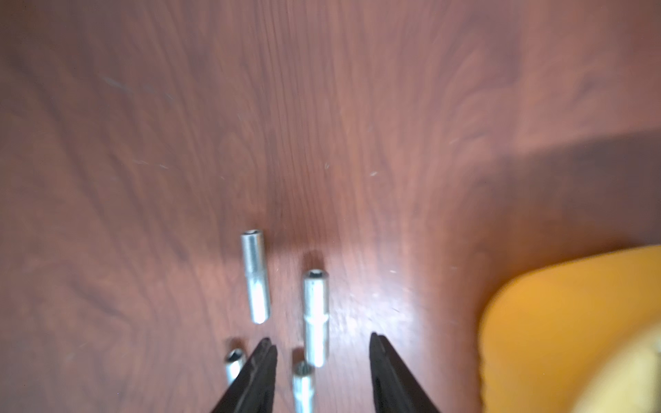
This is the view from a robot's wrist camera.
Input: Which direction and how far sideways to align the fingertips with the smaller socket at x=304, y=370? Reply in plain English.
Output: Relative to the jaws, the side-to-side position of the smaller socket at x=304, y=370 is 1.4 cm left.
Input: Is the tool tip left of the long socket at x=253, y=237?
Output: no
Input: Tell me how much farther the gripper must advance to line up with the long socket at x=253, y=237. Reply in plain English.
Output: The forward offset of the long socket at x=253, y=237 from the gripper's fingertips along the approach axis is 4.0 cm.
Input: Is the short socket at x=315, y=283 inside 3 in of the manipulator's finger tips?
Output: yes
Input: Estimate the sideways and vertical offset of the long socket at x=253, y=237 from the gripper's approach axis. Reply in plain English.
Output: The sideways and vertical offset from the gripper's axis to the long socket at x=253, y=237 is 3.9 cm left and 2.1 cm up.
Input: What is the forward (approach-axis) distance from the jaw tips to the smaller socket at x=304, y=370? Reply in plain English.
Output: Along where the gripper points, the separation between its tips and the smaller socket at x=304, y=370 is 2.1 cm.
